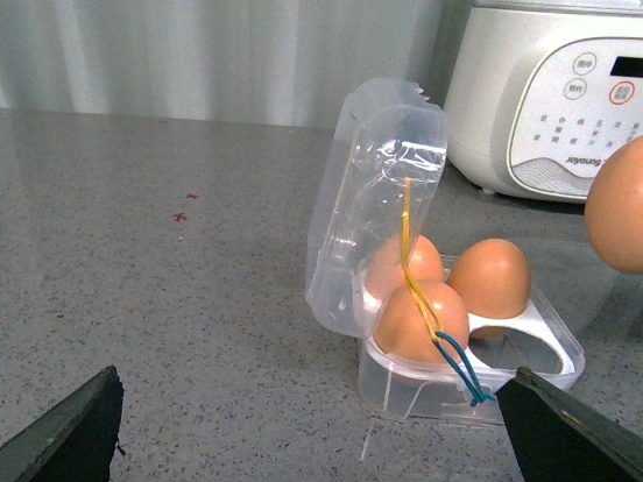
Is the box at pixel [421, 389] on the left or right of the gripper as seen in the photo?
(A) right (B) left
A

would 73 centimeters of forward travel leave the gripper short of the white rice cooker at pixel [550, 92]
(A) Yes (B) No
B

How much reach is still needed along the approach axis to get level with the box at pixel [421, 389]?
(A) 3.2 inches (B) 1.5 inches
A

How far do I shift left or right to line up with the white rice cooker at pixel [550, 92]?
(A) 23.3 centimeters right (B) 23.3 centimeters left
A

